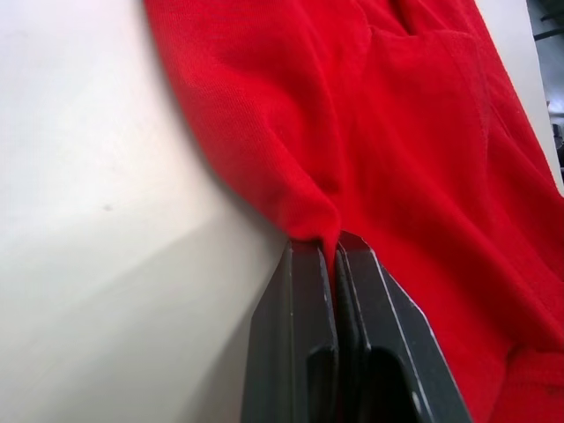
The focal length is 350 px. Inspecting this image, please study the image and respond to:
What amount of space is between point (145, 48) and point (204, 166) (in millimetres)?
34

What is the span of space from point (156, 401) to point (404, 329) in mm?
53

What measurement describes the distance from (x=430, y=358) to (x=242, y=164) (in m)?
0.058

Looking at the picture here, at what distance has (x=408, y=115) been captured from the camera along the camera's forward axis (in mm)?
130

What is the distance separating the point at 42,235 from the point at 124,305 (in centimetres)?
2.2

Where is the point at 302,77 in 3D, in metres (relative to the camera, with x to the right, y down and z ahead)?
(0.006, -0.038, 0.099)

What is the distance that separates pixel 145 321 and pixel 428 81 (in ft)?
0.420

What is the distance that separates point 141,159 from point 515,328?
12.5cm

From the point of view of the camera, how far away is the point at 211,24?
93 mm

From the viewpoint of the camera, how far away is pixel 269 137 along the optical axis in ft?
0.280

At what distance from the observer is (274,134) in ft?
0.287

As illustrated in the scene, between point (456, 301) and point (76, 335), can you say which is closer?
point (76, 335)

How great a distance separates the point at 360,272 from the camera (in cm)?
7.0

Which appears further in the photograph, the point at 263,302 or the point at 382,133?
the point at 382,133

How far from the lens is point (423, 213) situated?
10.9 centimetres

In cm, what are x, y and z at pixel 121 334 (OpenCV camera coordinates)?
(-3.4, 2.6, 7.3)

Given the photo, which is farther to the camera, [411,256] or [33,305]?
[411,256]

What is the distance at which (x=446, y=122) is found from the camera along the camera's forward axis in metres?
0.133

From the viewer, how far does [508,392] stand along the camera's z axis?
0.106 m

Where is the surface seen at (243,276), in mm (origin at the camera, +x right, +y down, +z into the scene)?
(-10, 16, 87)

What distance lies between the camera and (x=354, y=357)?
5.9 centimetres
